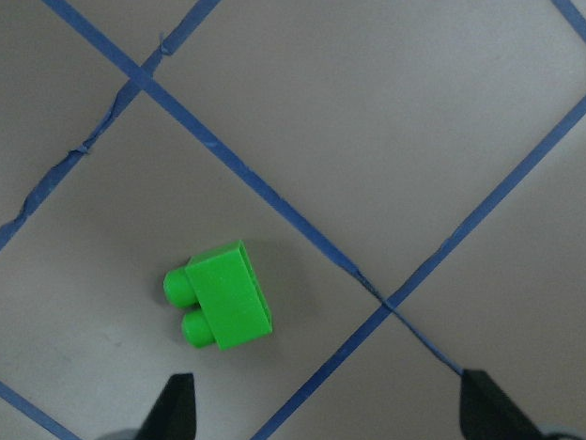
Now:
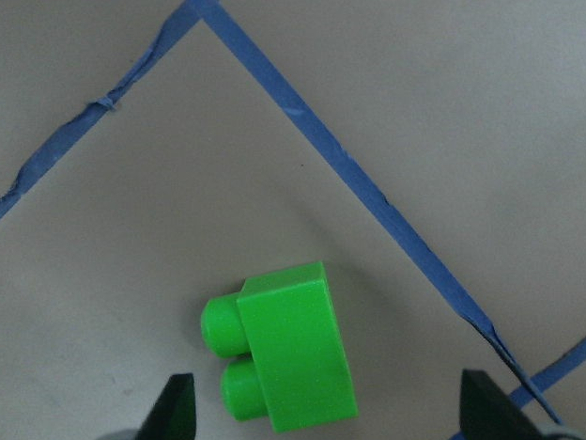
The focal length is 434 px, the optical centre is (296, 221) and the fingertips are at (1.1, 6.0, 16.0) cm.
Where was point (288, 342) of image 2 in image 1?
[222, 292]
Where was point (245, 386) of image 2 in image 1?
[198, 325]
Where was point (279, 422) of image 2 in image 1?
[223, 344]
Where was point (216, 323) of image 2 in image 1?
[174, 287]
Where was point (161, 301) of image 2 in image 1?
[134, 278]
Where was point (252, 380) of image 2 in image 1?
[202, 320]
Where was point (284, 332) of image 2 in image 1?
[218, 286]
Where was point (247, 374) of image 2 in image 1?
[198, 317]
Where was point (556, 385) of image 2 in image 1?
[404, 301]
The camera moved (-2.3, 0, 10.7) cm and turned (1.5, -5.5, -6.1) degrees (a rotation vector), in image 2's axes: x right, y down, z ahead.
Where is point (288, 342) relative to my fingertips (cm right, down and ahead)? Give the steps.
Same point in image 1: (222, 292)
Lens distortion: small
Corrected for the turn = (222, 292) rotated by (-1.5, 5.5, 6.1) degrees = (256, 297)
Shift in y = 297 - 342 = -45 px
Pixels from centre = 297 - 221 = 76 px
Depth = (focal length * move down - pixels from centre * move ahead) / shift = (434 * 0 - 76 * 10.7) / (-45) = (0 - 813.2) / (-45) = -813.2 / (-45) = 18.1 cm
Right of the camera = (x - centre x) * depth / focal length = (288 - 296) * 18.1 / 434 = -0.3 cm
Down from the camera = (y - centre y) * depth / focal length = (342 - 221) * 18.1 / 434 = 5.0 cm
From the fingertips = (right, down, depth) - fingertips = (-0.3, 5.0, 18.1) - (1.1, 6.0, 16.0) = (-1.4, -1.0, 2.1) cm
If I closed now, would that point be between the fingertips? no
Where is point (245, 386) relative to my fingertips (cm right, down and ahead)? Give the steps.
Same point in image 1: (198, 325)
Lens distortion: small
Corrected for the turn = (198, 325) rotated by (-1.5, 5.5, 6.1) degrees = (230, 326)
Shift in y = 326 - 386 = -60 px
Pixels from centre = 326 - 221 = 105 px
Depth = (focal length * move down - pixels from centre * move ahead) / shift = (434 * 0 - 105 * 10.7) / (-60) = (0 - 1123.5) / (-60) = -1123.5 / (-60) = 18.7 cm
Right of the camera = (x - centre x) * depth / focal length = (245 - 296) * 18.7 / 434 = -2.2 cm
Down from the camera = (y - centre y) * depth / focal length = (386 - 221) * 18.7 / 434 = 7.1 cm
From the fingertips = (right, down, depth) - fingertips = (-2.2, 7.1, 18.7) - (1.1, 6.0, 16.0) = (-3.3, 1.1, 2.7) cm
If I closed now, would that point be between the fingertips? no
